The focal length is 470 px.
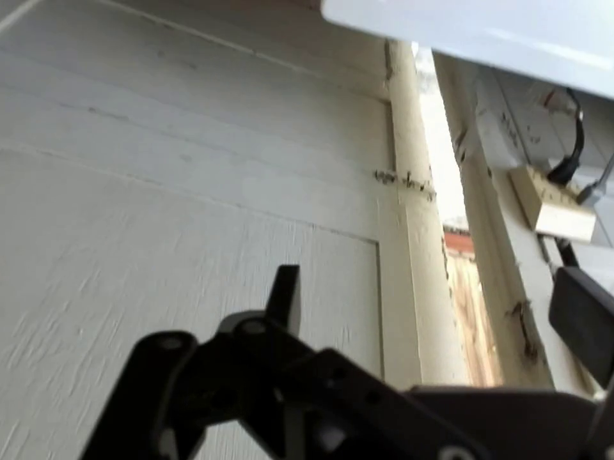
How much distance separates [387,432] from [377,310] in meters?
0.51

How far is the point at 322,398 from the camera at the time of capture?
8.5cm

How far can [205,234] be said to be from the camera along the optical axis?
1.903 feet

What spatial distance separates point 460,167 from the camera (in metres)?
0.71

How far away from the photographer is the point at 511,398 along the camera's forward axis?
3.58 inches

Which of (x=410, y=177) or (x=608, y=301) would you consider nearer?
(x=608, y=301)

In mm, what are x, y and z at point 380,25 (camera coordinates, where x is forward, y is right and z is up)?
(520, 82, 228)

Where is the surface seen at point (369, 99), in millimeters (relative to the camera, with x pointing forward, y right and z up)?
(875, 119, 244)

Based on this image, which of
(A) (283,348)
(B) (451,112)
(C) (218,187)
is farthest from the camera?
(B) (451,112)

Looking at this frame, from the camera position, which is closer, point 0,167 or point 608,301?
point 608,301

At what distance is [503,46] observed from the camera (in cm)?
51.3

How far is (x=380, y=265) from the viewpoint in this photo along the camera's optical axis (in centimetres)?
61.5

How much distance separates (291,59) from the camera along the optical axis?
910mm

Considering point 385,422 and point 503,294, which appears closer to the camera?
point 385,422

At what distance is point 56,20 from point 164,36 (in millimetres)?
174

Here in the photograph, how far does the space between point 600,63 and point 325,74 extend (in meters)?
0.50

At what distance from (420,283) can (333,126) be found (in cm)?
32.1

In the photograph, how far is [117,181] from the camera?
61.8 centimetres

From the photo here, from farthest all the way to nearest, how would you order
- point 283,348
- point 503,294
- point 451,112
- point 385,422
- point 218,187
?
point 451,112 → point 218,187 → point 503,294 → point 283,348 → point 385,422

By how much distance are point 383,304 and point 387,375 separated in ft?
0.31

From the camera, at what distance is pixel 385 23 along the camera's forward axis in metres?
0.52

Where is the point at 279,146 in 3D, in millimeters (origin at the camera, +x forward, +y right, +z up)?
(725, -41, 128)

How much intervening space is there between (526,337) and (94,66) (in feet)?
2.44
